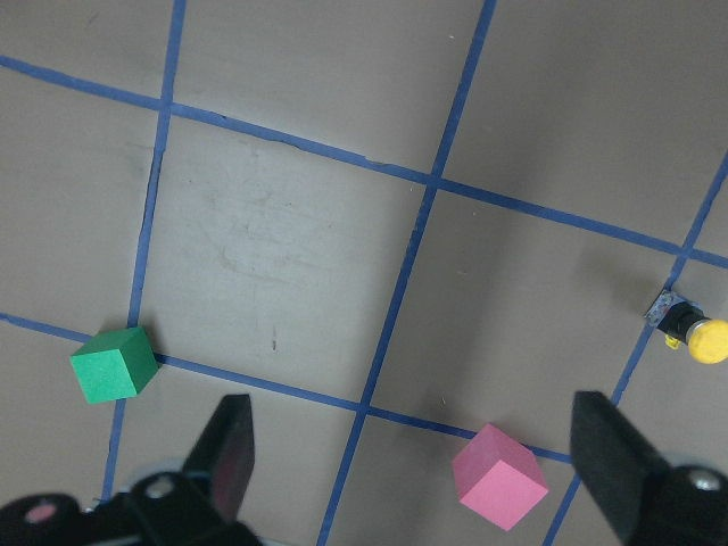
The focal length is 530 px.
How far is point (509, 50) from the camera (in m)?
0.434
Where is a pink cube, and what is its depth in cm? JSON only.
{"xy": [498, 477], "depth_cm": 49.0}
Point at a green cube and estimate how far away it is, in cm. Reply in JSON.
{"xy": [115, 364], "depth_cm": 46.8}
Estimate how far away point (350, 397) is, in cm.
53.4
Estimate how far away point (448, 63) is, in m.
0.437
